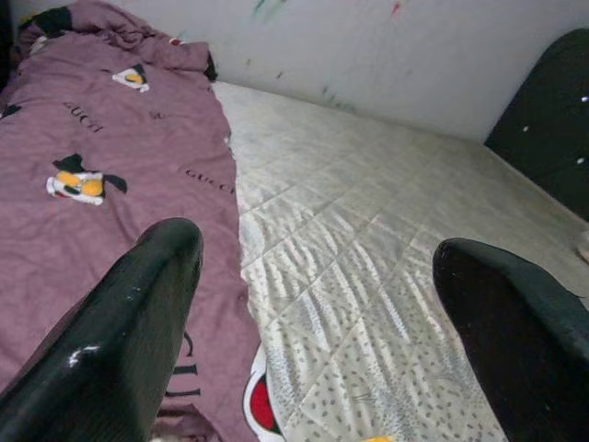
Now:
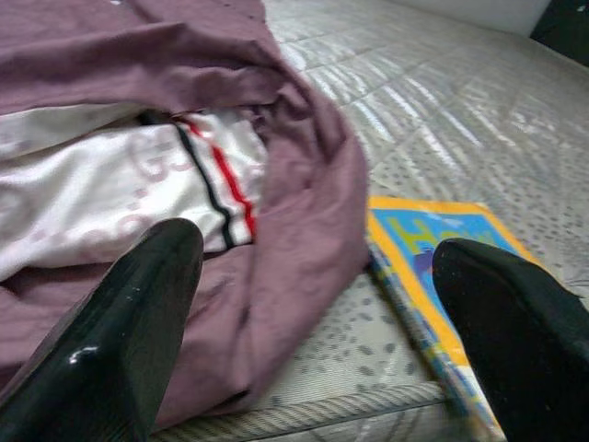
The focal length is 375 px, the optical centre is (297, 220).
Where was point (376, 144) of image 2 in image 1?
[313, 358]
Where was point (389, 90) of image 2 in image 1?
[337, 269]
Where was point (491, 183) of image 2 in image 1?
[409, 394]
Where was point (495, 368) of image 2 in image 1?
on the gripper
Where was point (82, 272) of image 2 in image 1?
out of view
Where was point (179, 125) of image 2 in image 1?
out of view
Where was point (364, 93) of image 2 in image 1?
[313, 278]
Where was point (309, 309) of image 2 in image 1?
out of view
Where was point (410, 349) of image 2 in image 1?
out of view
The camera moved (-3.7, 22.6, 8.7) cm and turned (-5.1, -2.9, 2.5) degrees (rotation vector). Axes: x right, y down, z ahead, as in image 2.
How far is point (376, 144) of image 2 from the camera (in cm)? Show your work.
Same point in image 1: (313, 358)
Lens distortion: small
Corrected for the turn = (313, 358) rotated by (5.1, 2.9, -2.5) degrees = (337, 320)
Parallax in y = 320 - 144 = 176 px
Pixels from centre = 320 - 220 = 100 px
Depth = (focal length × move down - pixels from centre × move ahead) / parallax = (375 × 22.6 - 100 × 8.7) / 176 = (8475 - 870) / 176 = 7605 / 176 = 43.2 cm
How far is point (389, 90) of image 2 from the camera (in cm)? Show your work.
Same point in image 1: (337, 269)
Lens distortion: small
Corrected for the turn = (337, 269) rotated by (5.1, 2.9, -2.5) degrees = (357, 233)
Parallax in y = 233 - 90 = 143 px
Pixels from centre = 233 - 220 = 13 px
Depth = (focal length × move down - pixels from centre × move ahead) / parallax = (375 × 22.6 - 13 × 8.7) / 143 = (8475 - 113.1) / 143 = 8361.9 / 143 = 58.5 cm
